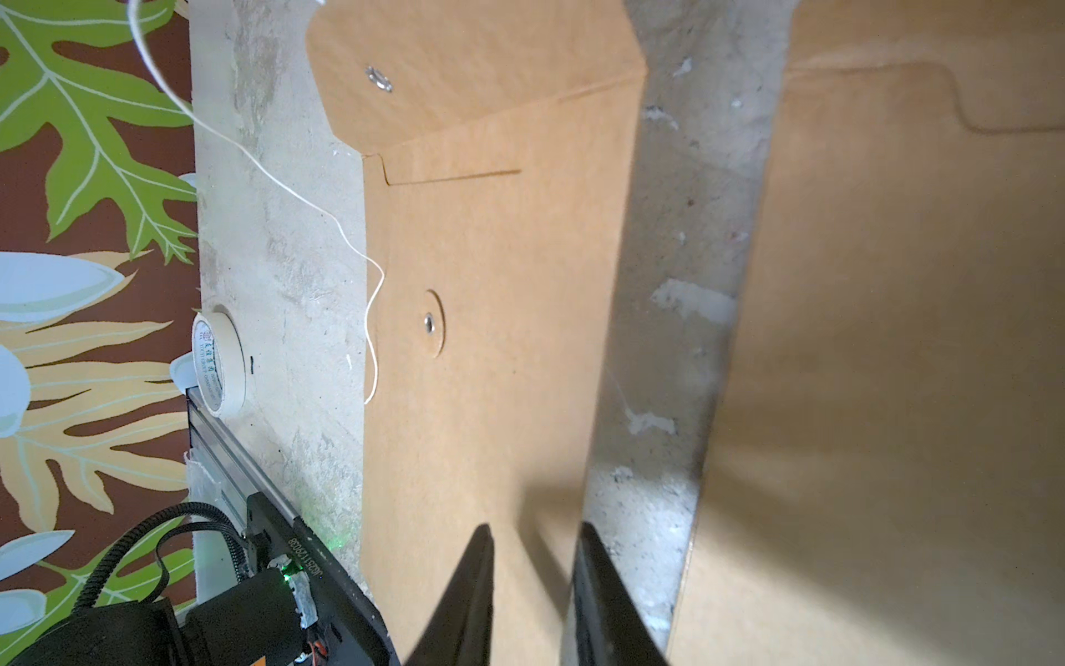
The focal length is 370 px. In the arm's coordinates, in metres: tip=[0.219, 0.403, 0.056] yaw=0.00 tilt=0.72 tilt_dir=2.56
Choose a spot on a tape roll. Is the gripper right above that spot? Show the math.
Tape roll: at (216, 343)
Spot straight below the gripper: (608, 476)
Error right in the picture ≈ -0.381 m
Error up in the picture ≈ 0.014 m
Picture right, in the arm's axes = (cos(yaw), sin(yaw)) = (cos(0.00), sin(0.00)) = (1.000, 0.000)
Picture up, in the arm's axes = (-sin(yaw), cos(yaw)) = (0.000, 1.000)
Move = error right · picture right + error up · picture up = -0.381 · (1.000, 0.000) + 0.014 · (0.000, 1.000) = (-0.381, 0.014) m
Goal = tip + move = (0.219, 0.403) + (-0.381, 0.014) = (-0.162, 0.417) m
Length of the move = √((-0.381)² + 0.014²) = 0.381 m
Lined up (within 0.02 m)? 0.381 ≥ 0.02, so no
